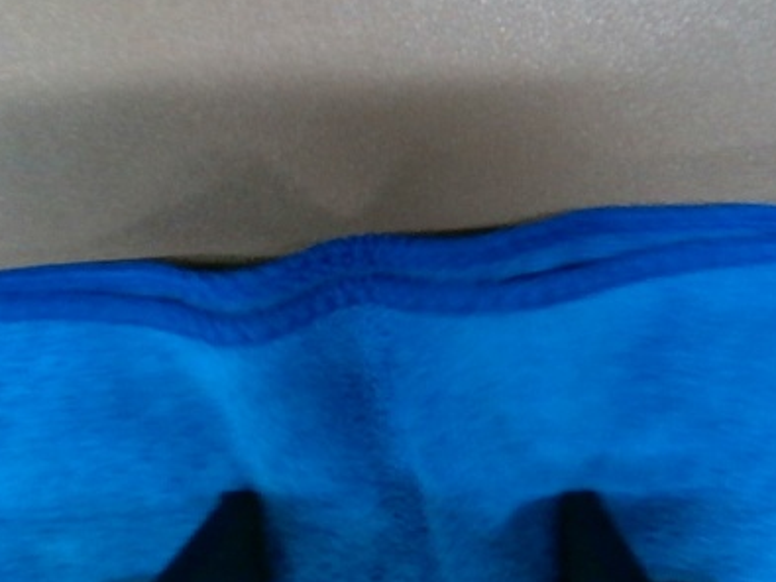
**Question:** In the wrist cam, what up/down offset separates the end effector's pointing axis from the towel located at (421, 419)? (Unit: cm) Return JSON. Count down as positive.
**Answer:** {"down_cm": -3}

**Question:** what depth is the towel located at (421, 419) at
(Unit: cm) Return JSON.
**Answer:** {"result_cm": 14}

